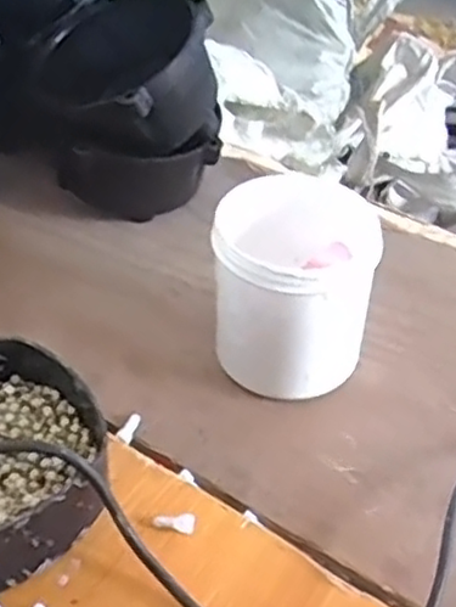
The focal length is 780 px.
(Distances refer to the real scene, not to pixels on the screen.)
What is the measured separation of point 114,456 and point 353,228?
0.188 metres

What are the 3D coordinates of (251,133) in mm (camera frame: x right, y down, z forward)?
(26, -186, 849)

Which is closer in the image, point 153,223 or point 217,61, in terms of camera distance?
point 153,223

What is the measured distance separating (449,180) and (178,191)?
3.363 ft

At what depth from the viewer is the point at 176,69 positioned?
0.529m

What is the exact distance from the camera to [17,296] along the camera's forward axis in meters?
0.550

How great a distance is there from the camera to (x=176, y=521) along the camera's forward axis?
407 millimetres

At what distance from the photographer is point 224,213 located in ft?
1.439

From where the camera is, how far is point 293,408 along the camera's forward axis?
472 millimetres

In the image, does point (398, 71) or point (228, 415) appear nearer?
point (228, 415)

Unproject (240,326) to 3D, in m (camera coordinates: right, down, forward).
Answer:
(0.008, 0.013, 0.452)

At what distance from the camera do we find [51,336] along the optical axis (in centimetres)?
51.6

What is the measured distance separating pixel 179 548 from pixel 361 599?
9.4 cm

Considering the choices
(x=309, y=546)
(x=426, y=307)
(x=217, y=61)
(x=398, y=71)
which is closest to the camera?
(x=309, y=546)

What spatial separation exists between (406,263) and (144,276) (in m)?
0.199

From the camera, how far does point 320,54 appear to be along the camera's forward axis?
159.6 centimetres

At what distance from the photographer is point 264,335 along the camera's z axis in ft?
1.465

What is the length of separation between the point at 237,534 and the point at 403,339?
0.617 ft

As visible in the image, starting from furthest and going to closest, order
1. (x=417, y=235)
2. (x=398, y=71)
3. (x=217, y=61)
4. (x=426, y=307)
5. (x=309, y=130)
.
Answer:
(x=398, y=71), (x=309, y=130), (x=217, y=61), (x=417, y=235), (x=426, y=307)

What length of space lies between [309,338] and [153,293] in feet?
0.481

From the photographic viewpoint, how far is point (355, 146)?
5.262 feet

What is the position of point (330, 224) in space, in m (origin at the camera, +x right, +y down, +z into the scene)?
(0.060, -0.046, 0.450)

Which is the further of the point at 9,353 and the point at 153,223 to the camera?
the point at 153,223
